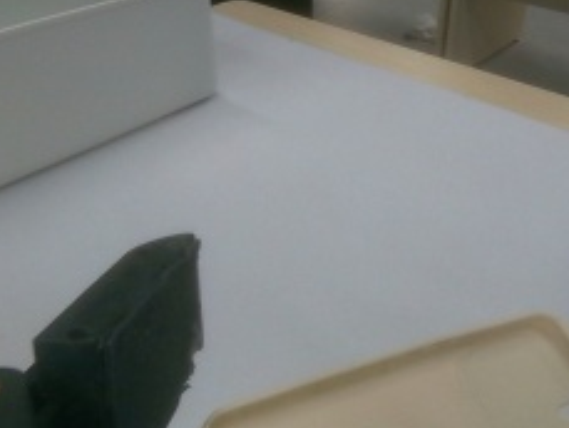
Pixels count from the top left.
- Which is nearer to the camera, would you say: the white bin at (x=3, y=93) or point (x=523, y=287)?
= point (x=523, y=287)
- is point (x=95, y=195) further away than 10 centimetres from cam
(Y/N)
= Y.
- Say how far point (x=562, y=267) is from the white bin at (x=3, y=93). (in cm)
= 34
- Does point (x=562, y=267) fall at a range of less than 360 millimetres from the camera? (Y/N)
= Y.
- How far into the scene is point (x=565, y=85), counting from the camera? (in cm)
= 187
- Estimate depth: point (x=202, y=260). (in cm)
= 31
